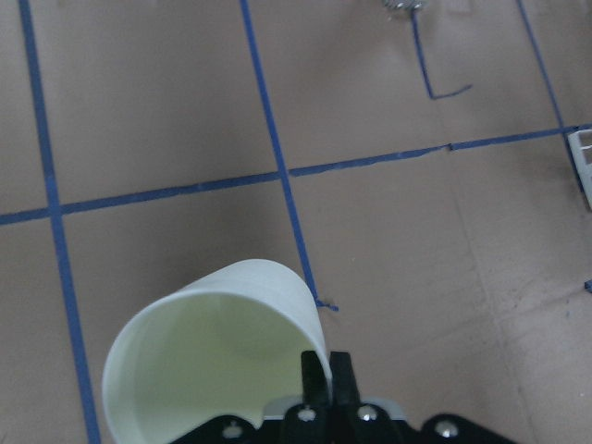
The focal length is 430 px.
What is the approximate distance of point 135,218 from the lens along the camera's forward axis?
43.8 cm

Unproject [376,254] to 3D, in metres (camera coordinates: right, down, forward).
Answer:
(0.095, 0.038, 0.524)

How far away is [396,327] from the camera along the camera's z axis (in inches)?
20.13

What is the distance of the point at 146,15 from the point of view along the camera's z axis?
0.49m

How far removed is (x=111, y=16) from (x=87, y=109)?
11.7cm

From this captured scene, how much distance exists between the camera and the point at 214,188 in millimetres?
474

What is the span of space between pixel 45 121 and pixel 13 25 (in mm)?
109

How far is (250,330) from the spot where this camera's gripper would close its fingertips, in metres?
0.07

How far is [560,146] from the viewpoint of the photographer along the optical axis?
68.1cm

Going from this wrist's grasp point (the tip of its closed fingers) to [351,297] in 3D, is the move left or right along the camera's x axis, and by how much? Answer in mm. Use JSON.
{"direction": "right", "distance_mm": 49}

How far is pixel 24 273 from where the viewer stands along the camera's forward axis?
39.4cm

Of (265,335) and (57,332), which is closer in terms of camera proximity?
(265,335)

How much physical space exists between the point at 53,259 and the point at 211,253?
148 millimetres

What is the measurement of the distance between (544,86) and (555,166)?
0.14 meters

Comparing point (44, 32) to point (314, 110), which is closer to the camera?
point (44, 32)

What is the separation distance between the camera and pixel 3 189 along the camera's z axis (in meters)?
0.40

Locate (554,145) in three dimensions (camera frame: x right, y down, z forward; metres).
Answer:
(0.405, -0.124, 0.677)

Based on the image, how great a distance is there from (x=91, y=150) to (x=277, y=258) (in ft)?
0.74

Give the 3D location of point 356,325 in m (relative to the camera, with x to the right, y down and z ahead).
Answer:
(0.067, 0.117, 0.495)

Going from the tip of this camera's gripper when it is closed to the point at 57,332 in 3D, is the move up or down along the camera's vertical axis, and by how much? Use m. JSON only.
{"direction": "down", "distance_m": 0.042}

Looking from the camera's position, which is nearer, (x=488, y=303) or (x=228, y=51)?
(x=228, y=51)

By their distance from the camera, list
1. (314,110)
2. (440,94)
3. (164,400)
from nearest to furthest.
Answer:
(164,400) < (314,110) < (440,94)

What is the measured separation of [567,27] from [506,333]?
0.56 meters

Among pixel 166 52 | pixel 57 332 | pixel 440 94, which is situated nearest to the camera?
pixel 57 332

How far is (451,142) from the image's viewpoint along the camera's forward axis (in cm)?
60.6

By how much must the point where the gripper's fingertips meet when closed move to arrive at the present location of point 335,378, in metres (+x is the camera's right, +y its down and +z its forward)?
(-0.001, -0.009, -0.025)

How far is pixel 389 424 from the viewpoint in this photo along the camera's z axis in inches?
4.31
